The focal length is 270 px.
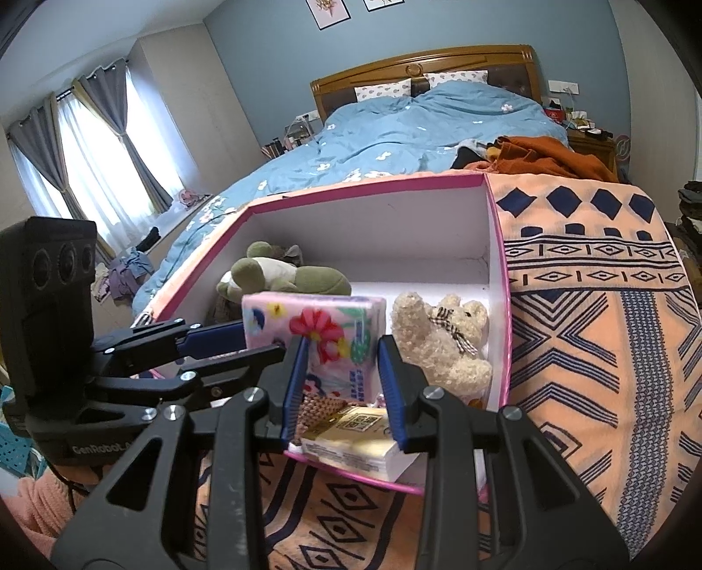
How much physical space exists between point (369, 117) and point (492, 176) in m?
1.365

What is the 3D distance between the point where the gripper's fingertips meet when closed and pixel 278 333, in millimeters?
33

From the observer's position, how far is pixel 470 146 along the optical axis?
0.536 meters

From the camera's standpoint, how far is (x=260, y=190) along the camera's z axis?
1.053 meters

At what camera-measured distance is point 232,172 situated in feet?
7.878

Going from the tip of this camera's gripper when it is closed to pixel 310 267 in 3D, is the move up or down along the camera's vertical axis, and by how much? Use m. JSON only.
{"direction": "up", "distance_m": 0.045}

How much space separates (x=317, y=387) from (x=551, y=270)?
0.256m

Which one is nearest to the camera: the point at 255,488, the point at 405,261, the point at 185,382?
the point at 255,488

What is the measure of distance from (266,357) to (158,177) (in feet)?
8.705

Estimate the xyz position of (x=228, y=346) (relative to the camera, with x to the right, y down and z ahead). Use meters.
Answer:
(-0.067, 0.042, 0.148)

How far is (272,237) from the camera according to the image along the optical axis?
35.5 centimetres

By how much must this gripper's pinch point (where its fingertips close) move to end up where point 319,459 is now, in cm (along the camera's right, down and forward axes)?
(-1.4, 7.4, 0.7)

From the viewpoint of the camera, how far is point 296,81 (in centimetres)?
191.6

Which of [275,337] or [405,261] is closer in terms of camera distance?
[275,337]

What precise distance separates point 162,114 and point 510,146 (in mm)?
2599

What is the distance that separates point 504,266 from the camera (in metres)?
0.128

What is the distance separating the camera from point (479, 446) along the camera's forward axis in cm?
6.4

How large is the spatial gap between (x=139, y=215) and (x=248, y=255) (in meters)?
2.464

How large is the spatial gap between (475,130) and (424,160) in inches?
18.00

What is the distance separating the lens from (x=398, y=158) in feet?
2.454

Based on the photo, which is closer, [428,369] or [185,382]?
[185,382]

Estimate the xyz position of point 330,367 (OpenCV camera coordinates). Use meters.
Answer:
(-0.005, 0.042, 0.120)

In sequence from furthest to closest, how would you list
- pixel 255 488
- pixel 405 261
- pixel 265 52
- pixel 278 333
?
1. pixel 265 52
2. pixel 405 261
3. pixel 278 333
4. pixel 255 488

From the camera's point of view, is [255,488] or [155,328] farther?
[155,328]

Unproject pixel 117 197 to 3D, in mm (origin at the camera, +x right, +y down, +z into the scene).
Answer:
(-1959, -695, 1691)

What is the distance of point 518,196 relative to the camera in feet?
1.026

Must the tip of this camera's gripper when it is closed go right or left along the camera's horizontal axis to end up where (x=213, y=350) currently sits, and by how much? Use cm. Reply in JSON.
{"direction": "left", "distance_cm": 7.7}
